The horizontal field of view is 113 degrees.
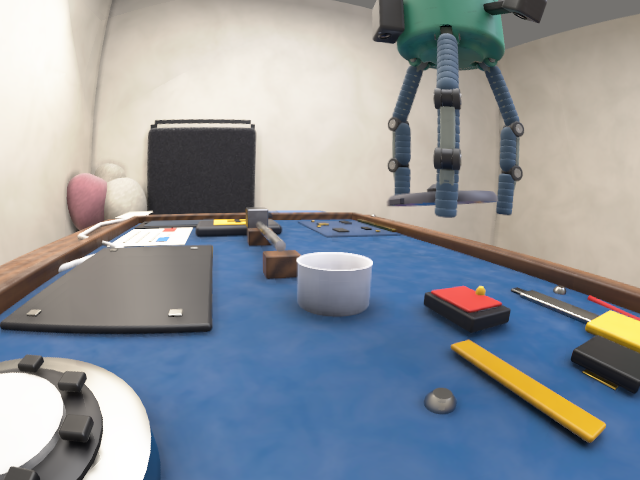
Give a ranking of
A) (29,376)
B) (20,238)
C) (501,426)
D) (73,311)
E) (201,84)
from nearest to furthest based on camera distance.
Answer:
1. (29,376)
2. (501,426)
3. (73,311)
4. (20,238)
5. (201,84)

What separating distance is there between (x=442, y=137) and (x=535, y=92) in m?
3.197

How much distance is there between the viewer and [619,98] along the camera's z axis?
1559mm

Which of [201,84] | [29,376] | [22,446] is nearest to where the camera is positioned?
[22,446]

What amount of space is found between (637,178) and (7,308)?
305.9 cm

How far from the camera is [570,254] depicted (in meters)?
2.186

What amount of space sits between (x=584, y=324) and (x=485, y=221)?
3041mm

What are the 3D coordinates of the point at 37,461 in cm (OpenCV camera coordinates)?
(-12.7, 9.9, 8.1)

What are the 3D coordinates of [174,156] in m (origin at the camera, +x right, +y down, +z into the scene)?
(-0.980, -0.563, 1.987)

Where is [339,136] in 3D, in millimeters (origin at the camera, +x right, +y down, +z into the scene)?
(149, -789, 2385)

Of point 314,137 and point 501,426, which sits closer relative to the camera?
point 501,426

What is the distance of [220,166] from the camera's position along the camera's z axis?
2.100 meters

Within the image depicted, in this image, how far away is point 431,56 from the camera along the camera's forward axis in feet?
0.807

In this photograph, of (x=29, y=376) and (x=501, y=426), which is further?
(x=501, y=426)

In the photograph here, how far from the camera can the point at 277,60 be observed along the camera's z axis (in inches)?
83.86

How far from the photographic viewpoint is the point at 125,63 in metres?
1.785

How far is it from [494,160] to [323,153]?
1853mm

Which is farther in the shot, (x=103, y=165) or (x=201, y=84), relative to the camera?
(x=201, y=84)

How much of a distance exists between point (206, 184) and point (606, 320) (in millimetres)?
2185

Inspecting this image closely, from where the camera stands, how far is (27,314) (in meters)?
0.252

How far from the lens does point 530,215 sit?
8.555ft

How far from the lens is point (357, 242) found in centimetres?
82.2

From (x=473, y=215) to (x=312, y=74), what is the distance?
6.535 ft
